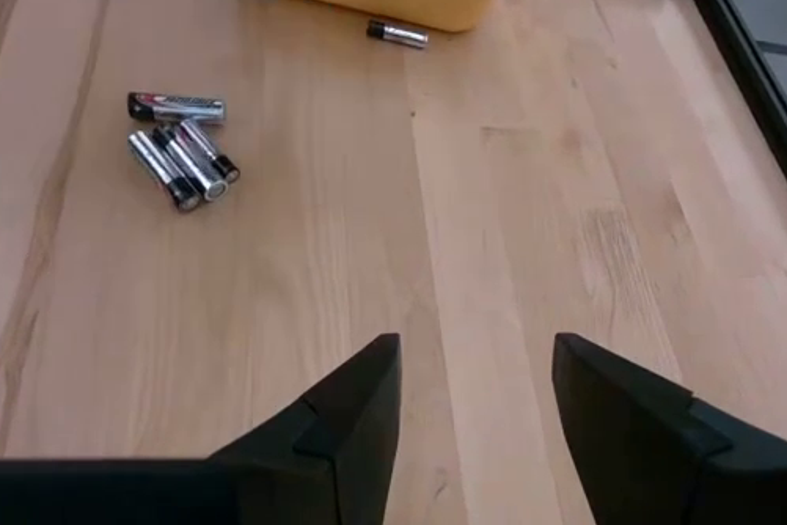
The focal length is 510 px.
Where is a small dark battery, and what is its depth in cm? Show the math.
Location: (197, 140)
Endpoints: (182, 123), (234, 182)
Span in the image = sqrt((234 - 182)^2 + (182 - 123)^2) = 79 px
True span ≈ 4.4 cm
Depth = focal length * true span / span in the image = 510 * 4.4 / 79 = 28.4 cm
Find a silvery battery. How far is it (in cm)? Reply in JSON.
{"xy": [151, 106], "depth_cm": 27.8}
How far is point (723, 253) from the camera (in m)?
0.347
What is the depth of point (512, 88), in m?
0.372
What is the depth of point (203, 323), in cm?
24.3
